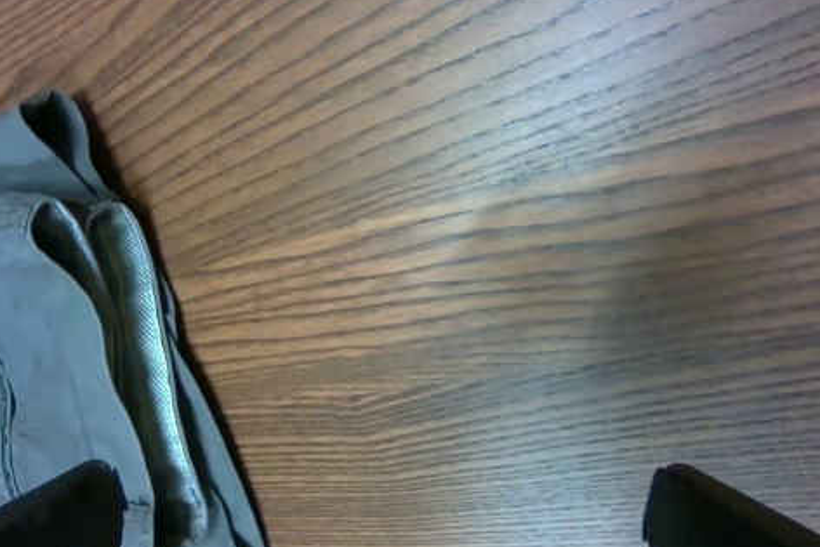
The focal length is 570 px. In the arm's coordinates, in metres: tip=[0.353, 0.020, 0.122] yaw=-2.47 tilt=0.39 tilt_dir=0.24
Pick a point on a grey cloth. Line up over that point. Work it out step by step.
Grey cloth: at (13, 369)
Going straight down, the gripper lands at: (508, 291)
Offset right in the picture ≈ -0.261 m
Offset up in the picture ≈ -0.068 m
Picture right, in the arm's axes = (cos(yaw), sin(yaw)) = (cos(-2.47), sin(-2.47)) = (-0.783, -0.622)
Picture up, in the arm's axes = (-sin(yaw), cos(yaw)) = (0.622, -0.783)
Move = offset right × picture right + offset up × picture up = -0.261 × (-0.783, -0.622) + (-0.068) × (0.622, -0.783) = (0.162, 0.216) m
New position = tip + move = (0.353, 0.020) + (0.162, 0.216) = (0.515, 0.236) m
Length of the move = √(0.162² + 0.216²) = 0.270 m
Lined up before the move (within 0.02 m)? 0.270 ≥ 0.02, so no
